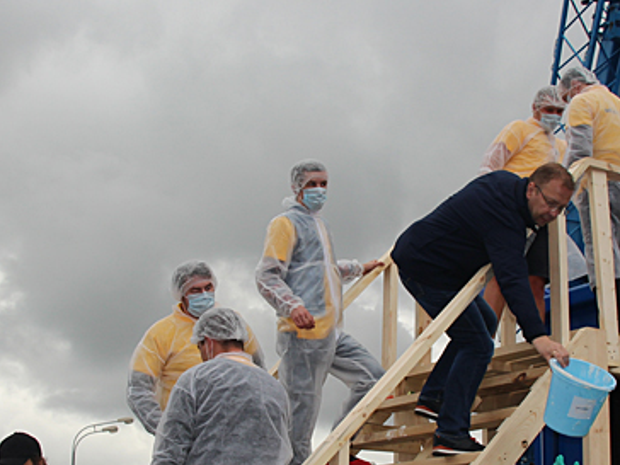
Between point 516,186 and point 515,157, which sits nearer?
point 516,186

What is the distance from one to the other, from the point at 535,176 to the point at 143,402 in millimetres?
2541

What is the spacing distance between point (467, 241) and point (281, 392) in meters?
1.45

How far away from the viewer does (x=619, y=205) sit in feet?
22.7

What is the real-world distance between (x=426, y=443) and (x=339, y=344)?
2.95 feet

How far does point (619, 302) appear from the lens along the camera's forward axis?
6.94 m

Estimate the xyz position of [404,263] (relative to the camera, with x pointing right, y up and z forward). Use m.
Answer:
(0.52, -0.17, 6.31)

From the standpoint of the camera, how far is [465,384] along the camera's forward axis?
19.0 feet

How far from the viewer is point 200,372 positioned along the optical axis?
5.16 metres

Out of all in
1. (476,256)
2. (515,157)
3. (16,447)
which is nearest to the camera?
(16,447)

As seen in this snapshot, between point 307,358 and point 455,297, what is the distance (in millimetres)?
913

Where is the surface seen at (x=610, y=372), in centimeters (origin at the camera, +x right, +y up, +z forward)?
(165, -77, 628)

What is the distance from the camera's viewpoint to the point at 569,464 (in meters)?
7.50

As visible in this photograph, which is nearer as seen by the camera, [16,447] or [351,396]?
[16,447]

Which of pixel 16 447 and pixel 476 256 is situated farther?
pixel 476 256

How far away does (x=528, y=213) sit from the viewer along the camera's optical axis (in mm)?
5978

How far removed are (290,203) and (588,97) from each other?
193 cm

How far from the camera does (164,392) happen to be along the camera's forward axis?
6671 mm

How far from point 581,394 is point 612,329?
2.45 feet

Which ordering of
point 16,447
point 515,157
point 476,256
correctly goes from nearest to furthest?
point 16,447 → point 476,256 → point 515,157

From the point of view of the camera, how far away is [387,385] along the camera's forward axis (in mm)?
5491

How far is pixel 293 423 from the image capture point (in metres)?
6.17

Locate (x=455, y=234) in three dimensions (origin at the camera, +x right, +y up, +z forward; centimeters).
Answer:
(77, -1, 613)
